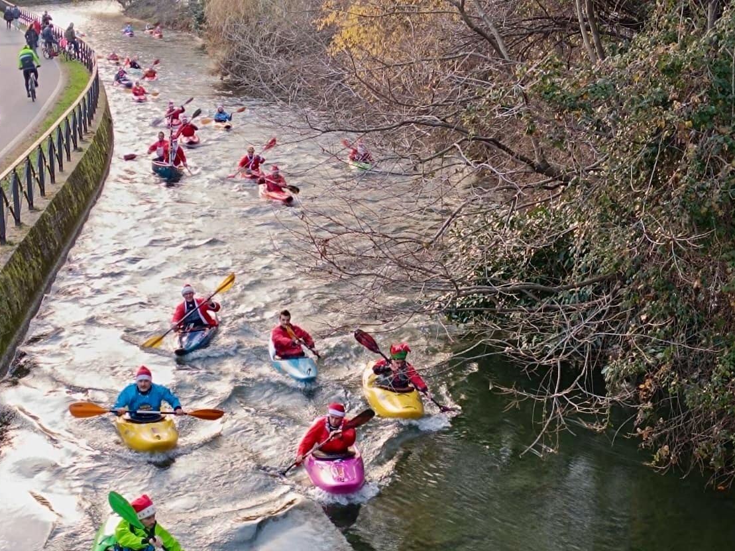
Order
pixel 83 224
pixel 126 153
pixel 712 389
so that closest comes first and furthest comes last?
pixel 712 389 → pixel 83 224 → pixel 126 153

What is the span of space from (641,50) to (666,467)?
5.56 meters

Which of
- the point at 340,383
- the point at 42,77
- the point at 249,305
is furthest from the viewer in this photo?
the point at 42,77

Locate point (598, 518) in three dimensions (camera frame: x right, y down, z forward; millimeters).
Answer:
(3041, 3202, 11418)

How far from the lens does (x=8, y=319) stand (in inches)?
568

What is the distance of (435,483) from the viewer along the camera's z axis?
11.9 metres

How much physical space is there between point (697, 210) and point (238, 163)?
18.7 m

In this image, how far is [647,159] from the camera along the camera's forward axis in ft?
33.4

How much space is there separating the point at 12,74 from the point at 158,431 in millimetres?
24582

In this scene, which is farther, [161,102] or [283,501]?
[161,102]

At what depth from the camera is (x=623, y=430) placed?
13.5 meters

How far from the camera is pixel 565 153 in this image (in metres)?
13.3

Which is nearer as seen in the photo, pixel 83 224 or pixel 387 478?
pixel 387 478

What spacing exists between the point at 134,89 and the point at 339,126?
79.4 feet

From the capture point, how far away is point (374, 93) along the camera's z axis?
1381cm

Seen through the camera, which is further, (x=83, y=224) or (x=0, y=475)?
(x=83, y=224)

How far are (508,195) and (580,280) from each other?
2.37 meters

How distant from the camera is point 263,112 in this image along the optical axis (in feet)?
110

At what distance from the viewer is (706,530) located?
1132cm

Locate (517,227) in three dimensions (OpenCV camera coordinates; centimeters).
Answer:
(233, -74, 1345)

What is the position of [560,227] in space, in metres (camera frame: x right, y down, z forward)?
(2.87, -0.72, 12.93)

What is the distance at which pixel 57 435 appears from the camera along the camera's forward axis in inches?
493

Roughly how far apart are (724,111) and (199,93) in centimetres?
3079
